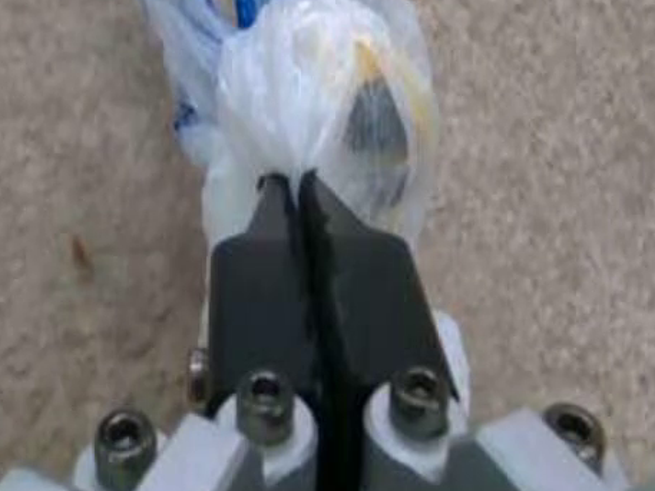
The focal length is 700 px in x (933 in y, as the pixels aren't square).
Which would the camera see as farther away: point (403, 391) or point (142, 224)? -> point (142, 224)
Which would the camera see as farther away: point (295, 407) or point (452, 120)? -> That would be point (452, 120).
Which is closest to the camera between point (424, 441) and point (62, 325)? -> The closer one is point (424, 441).
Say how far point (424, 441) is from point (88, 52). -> Roughly 7.0 inches in a straight line.
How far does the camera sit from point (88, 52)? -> The depth is 8.9 inches.
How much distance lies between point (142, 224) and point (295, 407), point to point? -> Best guess: 5.0 inches.
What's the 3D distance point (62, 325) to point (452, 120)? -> approx 5.7 inches
